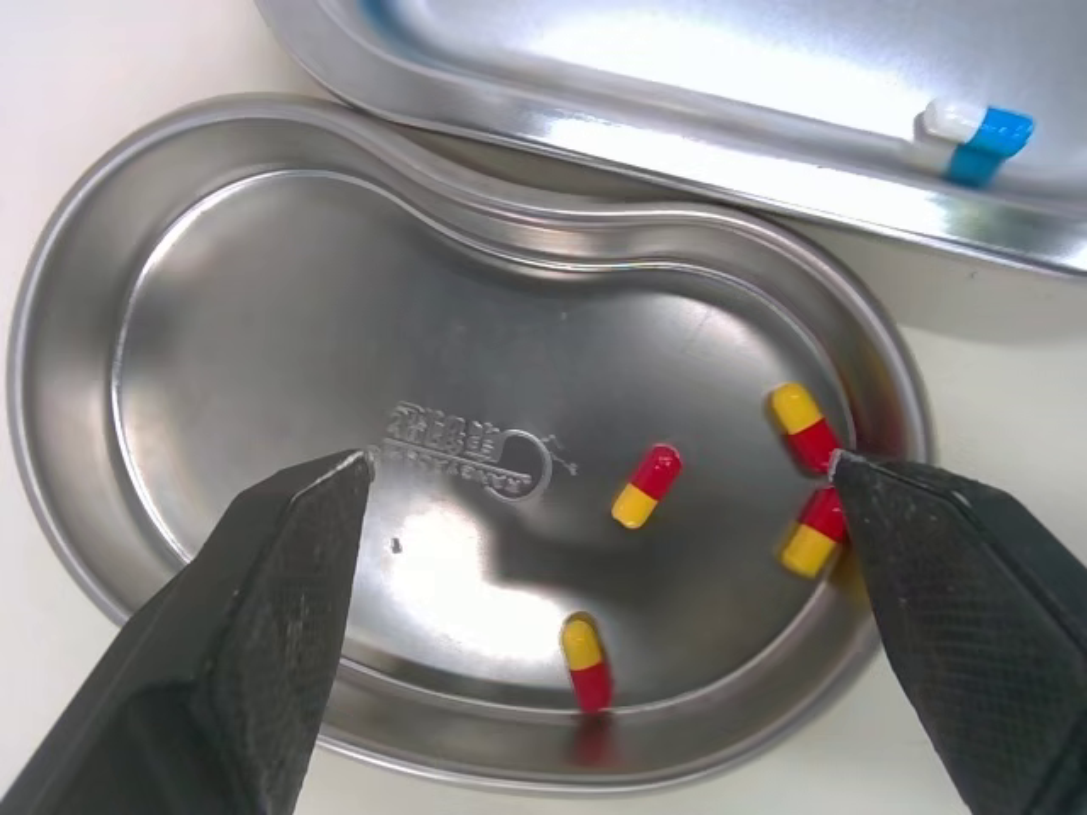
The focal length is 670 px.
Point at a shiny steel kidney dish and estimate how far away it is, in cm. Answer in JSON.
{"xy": [269, 287], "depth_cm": 15.1}
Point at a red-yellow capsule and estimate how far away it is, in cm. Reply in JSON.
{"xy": [663, 462], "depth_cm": 13.7}
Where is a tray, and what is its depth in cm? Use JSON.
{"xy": [778, 106], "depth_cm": 14.0}
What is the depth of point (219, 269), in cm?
15.2
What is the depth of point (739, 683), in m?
0.13
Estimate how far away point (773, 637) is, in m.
0.13
